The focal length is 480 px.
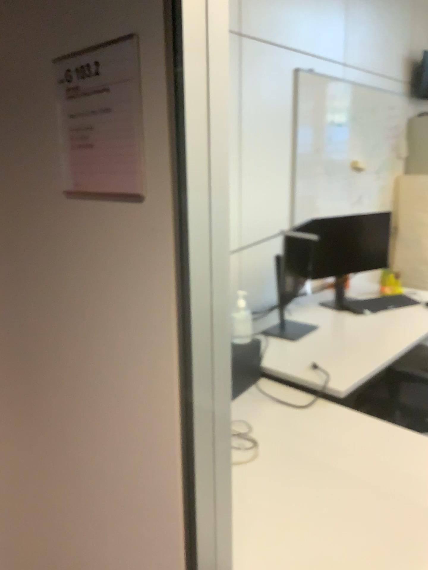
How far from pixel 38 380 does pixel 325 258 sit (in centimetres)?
155

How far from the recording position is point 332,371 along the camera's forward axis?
6.09 feet

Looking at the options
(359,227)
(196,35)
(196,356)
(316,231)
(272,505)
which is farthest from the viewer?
(316,231)

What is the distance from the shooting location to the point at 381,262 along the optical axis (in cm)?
205

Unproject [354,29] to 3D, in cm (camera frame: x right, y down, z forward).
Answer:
(58, -102, 197)

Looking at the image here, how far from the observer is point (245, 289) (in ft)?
8.07

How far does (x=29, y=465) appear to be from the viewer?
1121 mm

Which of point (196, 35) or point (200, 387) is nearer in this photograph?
point (196, 35)

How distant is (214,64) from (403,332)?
1.78 meters

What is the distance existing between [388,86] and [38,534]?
1.90m

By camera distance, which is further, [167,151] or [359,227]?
[359,227]

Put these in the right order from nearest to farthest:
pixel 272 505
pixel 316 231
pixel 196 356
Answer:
pixel 196 356 → pixel 272 505 → pixel 316 231

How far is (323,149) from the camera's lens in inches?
83.4

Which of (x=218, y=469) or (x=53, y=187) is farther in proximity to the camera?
(x=53, y=187)

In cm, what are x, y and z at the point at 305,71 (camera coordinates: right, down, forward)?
(41, -92, 215)

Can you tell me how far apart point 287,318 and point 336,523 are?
4.71 ft

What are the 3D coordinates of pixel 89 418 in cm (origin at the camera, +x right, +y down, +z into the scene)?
(-24, 27, 92)

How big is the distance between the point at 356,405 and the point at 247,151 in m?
1.29

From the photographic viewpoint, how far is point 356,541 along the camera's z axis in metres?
1.06

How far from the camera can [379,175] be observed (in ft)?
6.56

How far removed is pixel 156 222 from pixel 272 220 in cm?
182

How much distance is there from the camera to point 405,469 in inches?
50.9

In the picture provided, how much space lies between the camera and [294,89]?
7.22ft
